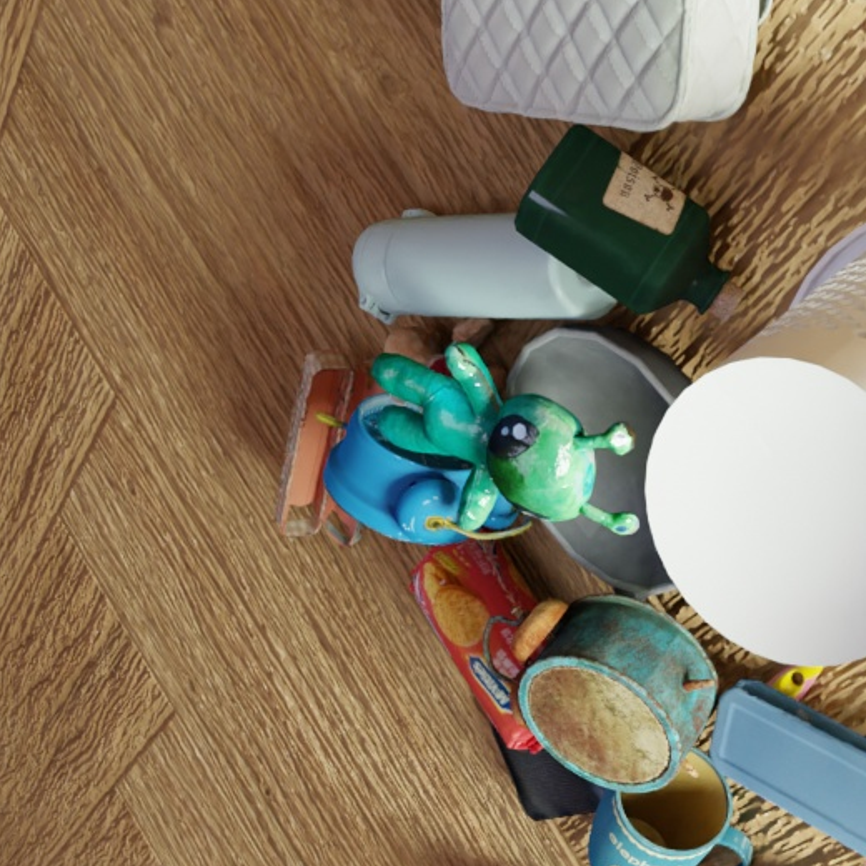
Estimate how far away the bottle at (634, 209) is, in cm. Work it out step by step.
Edges: (540, 169), (722, 294)
Actual size across the line of sight ≈ 12.4 cm
Apparent size = √((722 - 540)² + (294 - 169)²) = 221 px
Focal length ≈ 1530 px
Distance from the camera = focal length · actual size / apparent size = 1530 · 12.4 / 221 = 85.8 cm
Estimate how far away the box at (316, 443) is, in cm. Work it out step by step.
Edges: (328, 355), (311, 536)
Actual size across the line of sight ≈ 14.1 cm
Apparent size = √((328 - 311)² + (536 - 355)²) = 182 px
Distance from the camera = focal length · actual size / apparent size = 1530 · 14.1 / 182 = 118.5 cm
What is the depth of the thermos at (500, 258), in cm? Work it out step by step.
Edges: (357, 299), (612, 296)
Actual size across the line of sight ≈ 16.3 cm
Apparent size = √((612 - 357)² + (299 - 296)²) = 255 px
Distance from the camera = focal length · actual size / apparent size = 1530 · 16.3 / 255 = 97.8 cm
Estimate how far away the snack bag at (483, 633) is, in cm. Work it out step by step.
Edges: (423, 555), (541, 749)
Actual size across the line of sight ≈ 16.1 cm
Apparent size = √((541 - 423)² + (749 - 555)²) = 227 px
Distance from the camera = focal length · actual size / apparent size = 1530 · 16.1 / 227 = 108.5 cm
